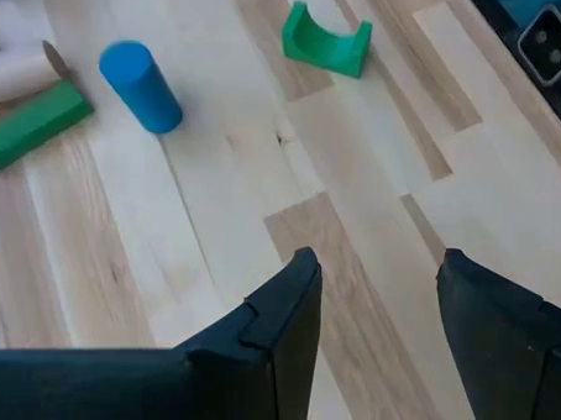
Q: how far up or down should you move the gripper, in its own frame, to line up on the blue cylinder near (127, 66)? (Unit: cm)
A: up 5.1
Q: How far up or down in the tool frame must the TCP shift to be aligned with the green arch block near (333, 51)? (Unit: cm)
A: up 5.9
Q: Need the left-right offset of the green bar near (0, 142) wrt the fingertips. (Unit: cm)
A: left 23.3
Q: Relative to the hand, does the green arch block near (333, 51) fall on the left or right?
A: left
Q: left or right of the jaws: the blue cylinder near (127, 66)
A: left
